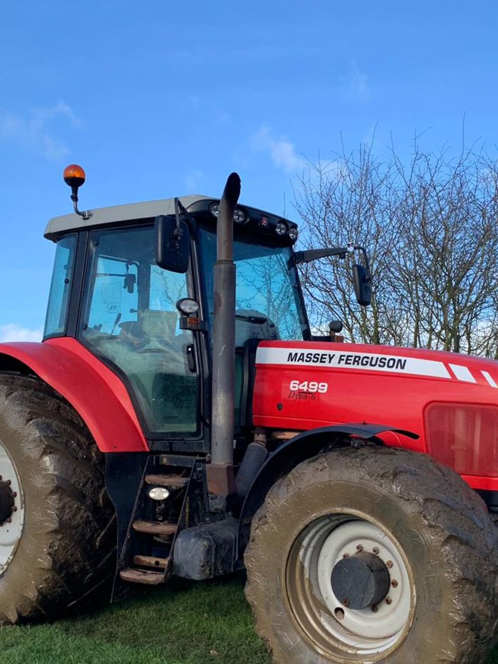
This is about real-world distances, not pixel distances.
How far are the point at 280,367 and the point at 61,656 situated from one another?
1.96 meters

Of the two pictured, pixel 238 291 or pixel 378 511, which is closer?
pixel 378 511

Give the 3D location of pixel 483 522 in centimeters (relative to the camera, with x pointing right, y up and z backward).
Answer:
(102, -83, -338)

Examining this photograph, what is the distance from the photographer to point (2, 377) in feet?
16.8

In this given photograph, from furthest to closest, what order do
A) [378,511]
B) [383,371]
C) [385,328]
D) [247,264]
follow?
[385,328] > [247,264] > [383,371] > [378,511]

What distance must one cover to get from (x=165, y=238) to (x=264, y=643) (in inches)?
84.8

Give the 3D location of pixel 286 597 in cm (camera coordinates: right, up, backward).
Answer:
(18, -129, -377)

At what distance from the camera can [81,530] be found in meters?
4.54

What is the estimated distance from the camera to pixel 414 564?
338 cm

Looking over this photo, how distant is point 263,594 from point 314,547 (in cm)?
35

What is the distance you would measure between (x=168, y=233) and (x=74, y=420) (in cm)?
140

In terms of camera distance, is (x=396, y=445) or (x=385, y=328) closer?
(x=396, y=445)

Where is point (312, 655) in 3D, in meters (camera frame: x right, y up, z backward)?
(0.30, -1.53, -3.64)

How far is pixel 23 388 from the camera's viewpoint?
4.99 m

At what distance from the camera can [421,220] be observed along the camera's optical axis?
36.5 ft

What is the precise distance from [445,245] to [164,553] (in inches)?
293

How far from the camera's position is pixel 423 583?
10.9 feet

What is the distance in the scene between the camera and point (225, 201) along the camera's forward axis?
4300mm

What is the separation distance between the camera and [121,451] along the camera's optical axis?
15.2 ft

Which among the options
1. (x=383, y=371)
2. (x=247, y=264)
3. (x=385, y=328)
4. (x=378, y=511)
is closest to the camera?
(x=378, y=511)

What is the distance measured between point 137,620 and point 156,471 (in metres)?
0.98

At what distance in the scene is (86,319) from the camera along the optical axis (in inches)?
206

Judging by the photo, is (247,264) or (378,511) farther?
(247,264)
